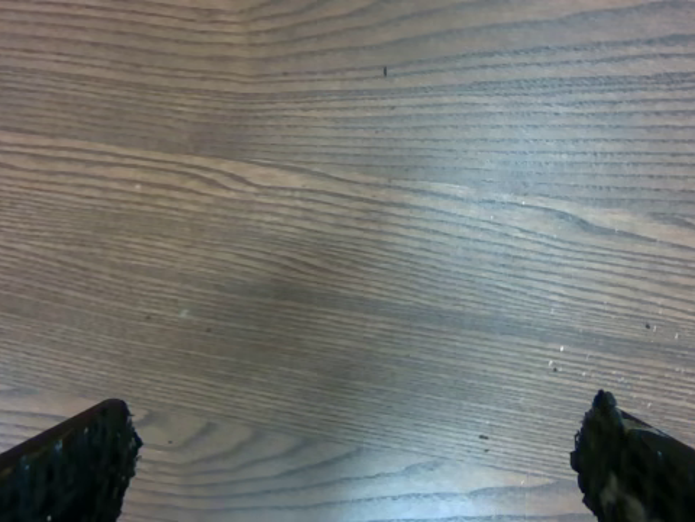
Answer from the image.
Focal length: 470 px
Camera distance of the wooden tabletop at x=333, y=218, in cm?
Approximately 28.3 centimeters.
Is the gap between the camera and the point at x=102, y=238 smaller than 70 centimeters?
yep
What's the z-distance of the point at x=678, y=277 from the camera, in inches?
Looks like 10.3 inches.
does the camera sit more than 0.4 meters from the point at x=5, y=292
nope
